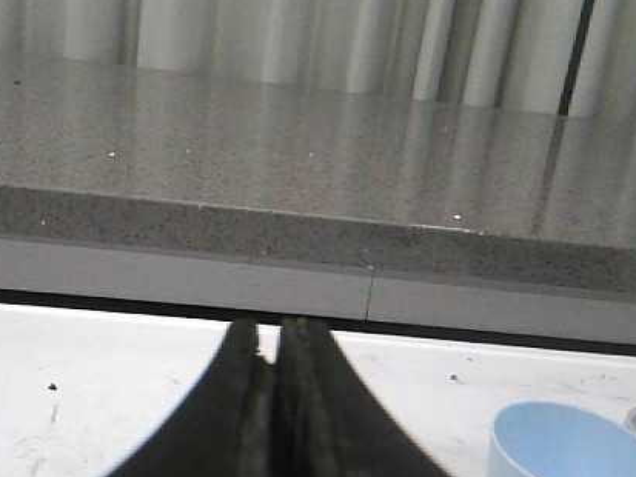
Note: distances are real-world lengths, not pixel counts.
how far between point (439, 3) and point (504, 56)
14.2 centimeters
For this photo, is point (439, 3) or point (307, 186) closer to the camera?
Point (307, 186)
Now determine: point (365, 270) or point (374, 16), which is farther from the camera?
Point (374, 16)
Give me the depth of point (419, 37).
118.0 centimeters
Estimate the real-world distance between point (419, 37) and point (208, 270).
72.0 centimeters
